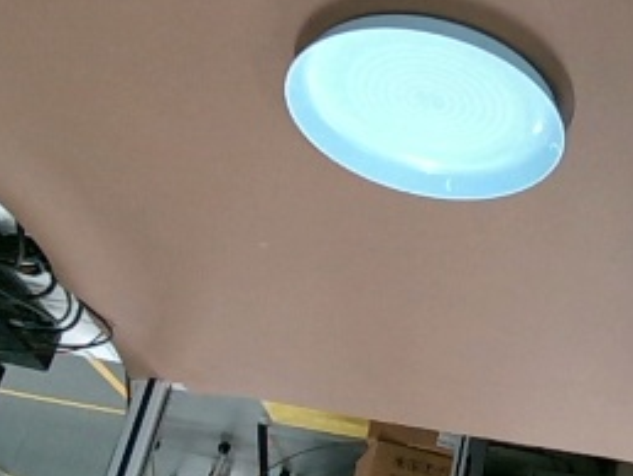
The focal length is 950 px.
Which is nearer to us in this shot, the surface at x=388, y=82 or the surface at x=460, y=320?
The surface at x=388, y=82.
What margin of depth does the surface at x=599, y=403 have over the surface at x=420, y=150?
It's 36.8 cm farther away.
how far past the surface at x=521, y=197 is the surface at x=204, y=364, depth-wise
The gap is 54.5 cm.
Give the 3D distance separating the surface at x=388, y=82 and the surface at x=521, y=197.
It comes to 15.5 cm.
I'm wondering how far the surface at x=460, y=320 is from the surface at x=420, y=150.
It's about 30.4 cm.
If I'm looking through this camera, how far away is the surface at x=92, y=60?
70.1 cm or so.
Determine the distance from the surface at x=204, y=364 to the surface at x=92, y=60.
Just about 62.2 cm.
